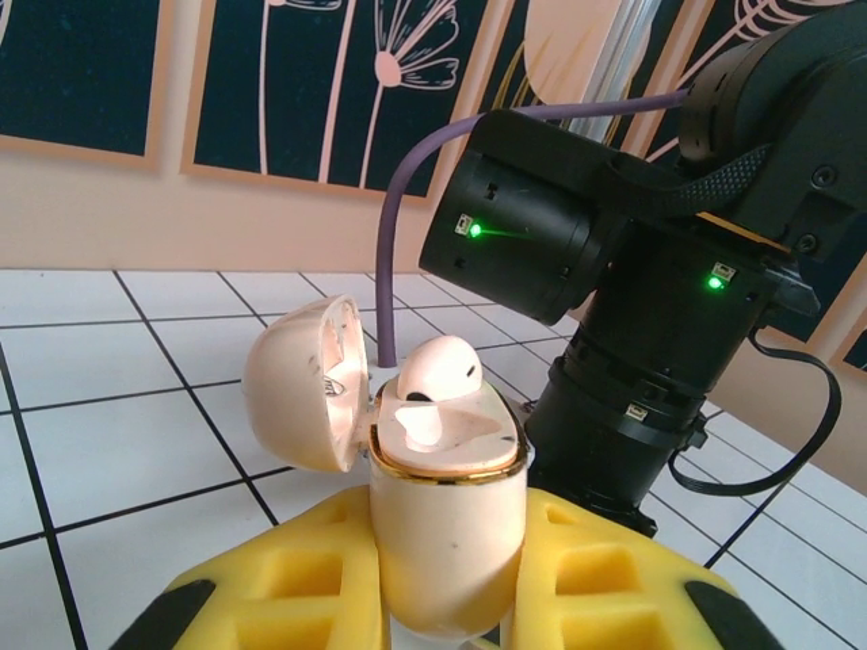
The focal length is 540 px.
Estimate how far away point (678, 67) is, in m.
0.757
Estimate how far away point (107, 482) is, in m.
0.291
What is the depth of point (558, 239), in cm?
18.6
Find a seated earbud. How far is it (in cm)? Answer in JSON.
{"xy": [440, 371], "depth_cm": 8.2}
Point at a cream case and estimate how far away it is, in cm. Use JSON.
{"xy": [443, 440], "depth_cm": 7.3}
